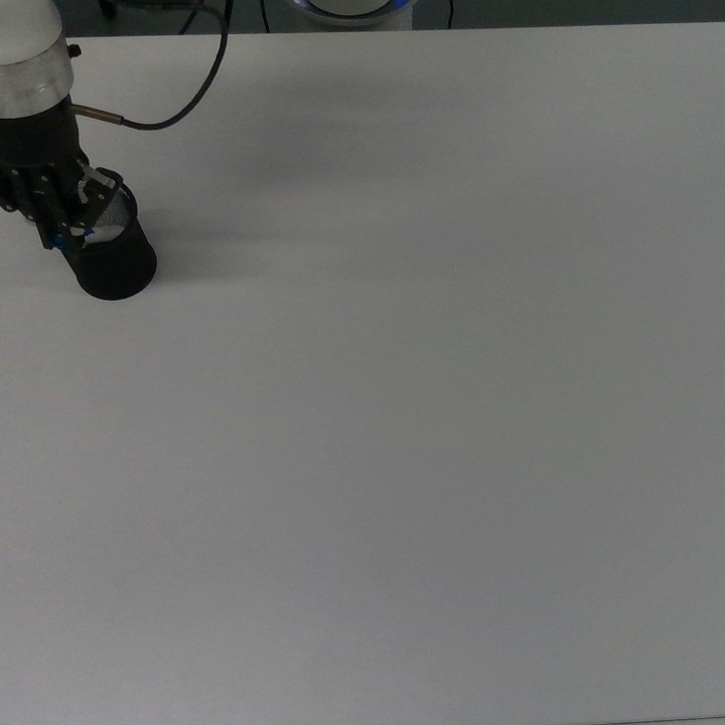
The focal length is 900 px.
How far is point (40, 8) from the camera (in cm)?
61.9
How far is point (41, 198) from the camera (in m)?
0.79
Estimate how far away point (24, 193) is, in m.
0.76
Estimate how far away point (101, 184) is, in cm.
74.9
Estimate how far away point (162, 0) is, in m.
0.64
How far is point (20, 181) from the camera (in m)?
0.74
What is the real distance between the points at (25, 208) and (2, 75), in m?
0.18
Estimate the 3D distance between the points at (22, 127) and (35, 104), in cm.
2.7
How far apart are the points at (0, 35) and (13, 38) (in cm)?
0.8
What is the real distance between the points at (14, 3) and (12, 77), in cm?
5.5
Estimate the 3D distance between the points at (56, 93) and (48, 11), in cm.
6.0
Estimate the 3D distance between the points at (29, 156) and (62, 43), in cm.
9.4
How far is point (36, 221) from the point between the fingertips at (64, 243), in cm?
4.0
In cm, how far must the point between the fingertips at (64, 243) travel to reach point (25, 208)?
5.5
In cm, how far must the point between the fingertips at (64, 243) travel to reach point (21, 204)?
5.6
